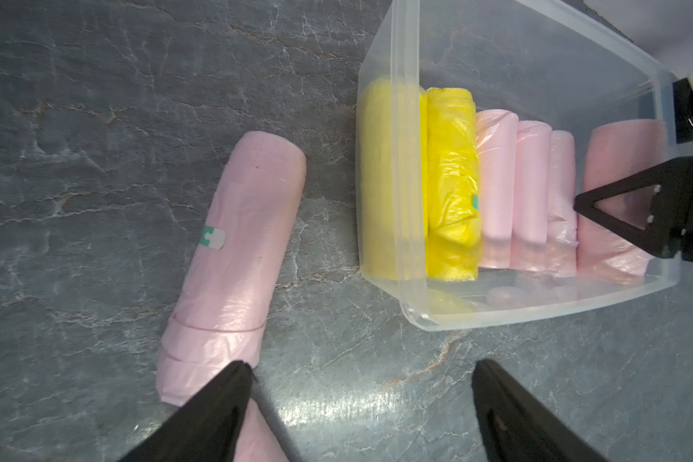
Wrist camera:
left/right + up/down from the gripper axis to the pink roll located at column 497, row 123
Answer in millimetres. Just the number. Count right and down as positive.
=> (118, -62)
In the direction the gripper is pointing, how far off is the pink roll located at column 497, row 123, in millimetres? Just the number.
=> 168
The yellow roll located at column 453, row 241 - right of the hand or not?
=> yes
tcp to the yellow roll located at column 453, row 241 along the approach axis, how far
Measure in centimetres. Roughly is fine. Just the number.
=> 10
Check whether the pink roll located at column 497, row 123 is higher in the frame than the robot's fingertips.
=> yes
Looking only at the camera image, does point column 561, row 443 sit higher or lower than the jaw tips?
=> lower
